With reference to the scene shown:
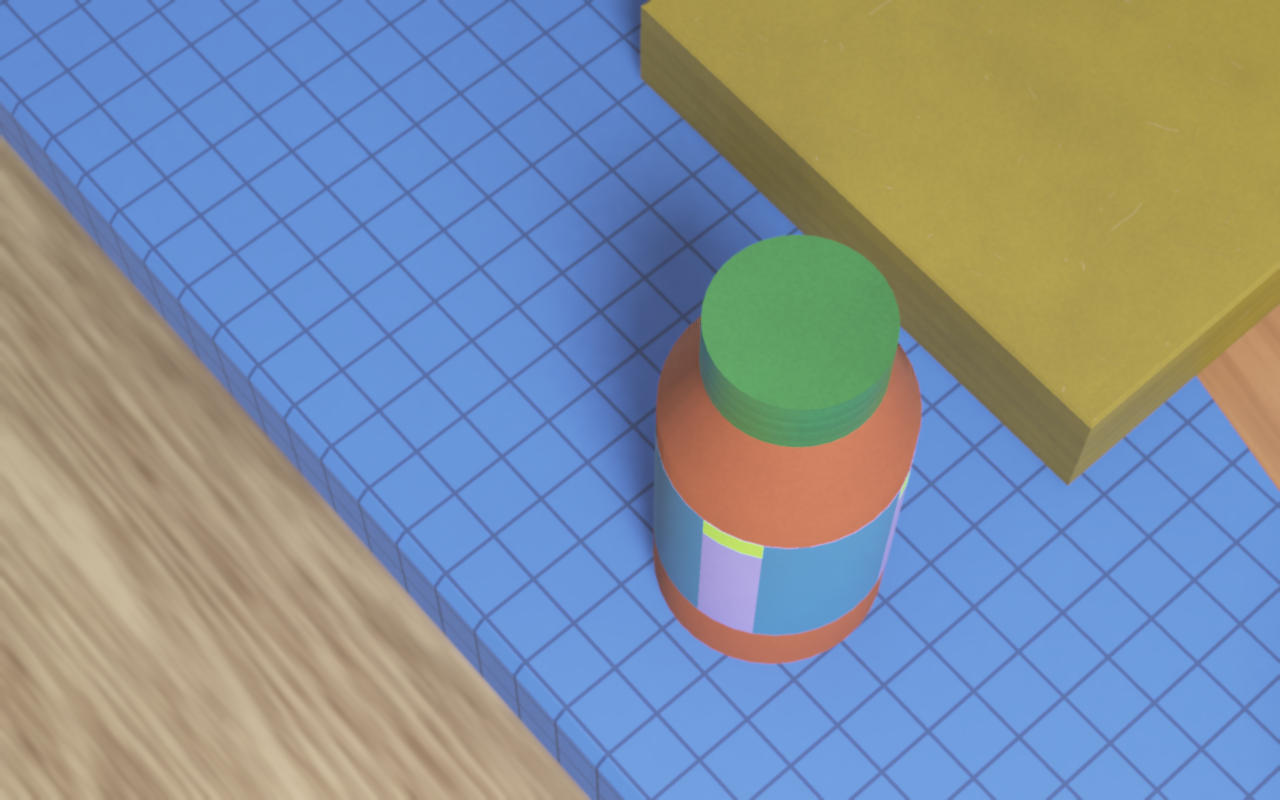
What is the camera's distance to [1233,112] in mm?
444

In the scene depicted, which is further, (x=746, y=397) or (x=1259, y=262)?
(x=1259, y=262)

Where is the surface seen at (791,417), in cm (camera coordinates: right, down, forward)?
(2.3, 0.3, 34.5)

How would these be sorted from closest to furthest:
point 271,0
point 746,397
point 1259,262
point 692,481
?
1. point 746,397
2. point 692,481
3. point 1259,262
4. point 271,0

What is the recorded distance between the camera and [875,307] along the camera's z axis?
1.150 ft

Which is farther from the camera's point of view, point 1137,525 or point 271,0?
point 271,0

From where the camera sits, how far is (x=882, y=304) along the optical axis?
13.80 inches

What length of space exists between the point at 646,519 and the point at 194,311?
0.099 meters

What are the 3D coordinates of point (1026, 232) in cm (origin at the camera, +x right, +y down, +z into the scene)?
(7.2, -3.1, 43.2)

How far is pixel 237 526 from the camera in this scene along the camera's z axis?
4.273 feet

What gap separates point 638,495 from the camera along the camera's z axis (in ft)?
1.434

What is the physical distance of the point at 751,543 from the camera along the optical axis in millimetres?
374

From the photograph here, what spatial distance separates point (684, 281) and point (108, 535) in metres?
0.902

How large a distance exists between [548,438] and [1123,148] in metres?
0.122

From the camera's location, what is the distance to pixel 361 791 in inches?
48.61

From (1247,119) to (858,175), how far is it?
0.249 feet

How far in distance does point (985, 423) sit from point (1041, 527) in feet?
0.077

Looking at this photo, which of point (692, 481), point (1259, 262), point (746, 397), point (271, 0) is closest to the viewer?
point (746, 397)

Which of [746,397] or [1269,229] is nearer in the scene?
[746,397]

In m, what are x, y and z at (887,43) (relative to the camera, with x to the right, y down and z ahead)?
(0.048, -0.069, 0.450)

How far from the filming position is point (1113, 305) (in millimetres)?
425

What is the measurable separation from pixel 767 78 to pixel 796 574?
0.111 m

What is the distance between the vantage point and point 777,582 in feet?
1.268
